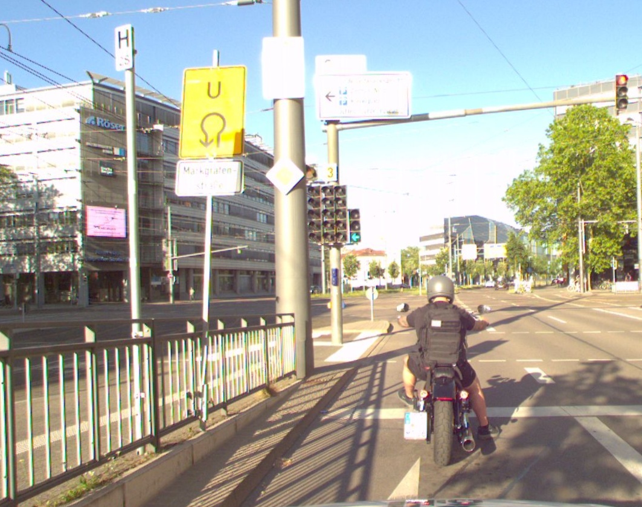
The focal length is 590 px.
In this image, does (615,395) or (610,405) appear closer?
(610,405)

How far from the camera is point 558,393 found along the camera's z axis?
727 cm

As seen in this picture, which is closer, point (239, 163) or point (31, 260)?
point (239, 163)

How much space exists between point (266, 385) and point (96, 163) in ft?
231

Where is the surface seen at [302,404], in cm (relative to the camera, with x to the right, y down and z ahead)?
(-15, 172, 684)

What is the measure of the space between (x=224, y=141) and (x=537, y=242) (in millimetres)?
64837

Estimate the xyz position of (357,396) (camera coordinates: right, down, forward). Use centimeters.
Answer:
(54, 187, 768)

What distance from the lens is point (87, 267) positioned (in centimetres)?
7111

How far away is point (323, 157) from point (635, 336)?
9.17m

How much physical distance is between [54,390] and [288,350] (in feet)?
17.1

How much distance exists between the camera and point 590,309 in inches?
1000

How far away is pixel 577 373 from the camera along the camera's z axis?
28.6ft

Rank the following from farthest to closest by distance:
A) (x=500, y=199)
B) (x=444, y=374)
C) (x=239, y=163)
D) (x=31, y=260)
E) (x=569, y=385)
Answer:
1. (x=31, y=260)
2. (x=500, y=199)
3. (x=569, y=385)
4. (x=239, y=163)
5. (x=444, y=374)

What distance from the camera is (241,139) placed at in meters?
5.71

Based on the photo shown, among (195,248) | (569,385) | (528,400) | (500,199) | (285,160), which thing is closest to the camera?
(528,400)

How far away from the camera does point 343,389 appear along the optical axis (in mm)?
8388

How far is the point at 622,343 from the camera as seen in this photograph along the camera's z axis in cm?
1261

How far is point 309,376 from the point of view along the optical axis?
888 centimetres

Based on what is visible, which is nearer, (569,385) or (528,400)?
(528,400)

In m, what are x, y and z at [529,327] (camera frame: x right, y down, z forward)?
(6.61, 2.29, 17.42)

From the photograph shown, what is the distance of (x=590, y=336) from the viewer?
14403 millimetres

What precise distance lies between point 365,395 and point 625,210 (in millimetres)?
61400

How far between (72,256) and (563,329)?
64143mm
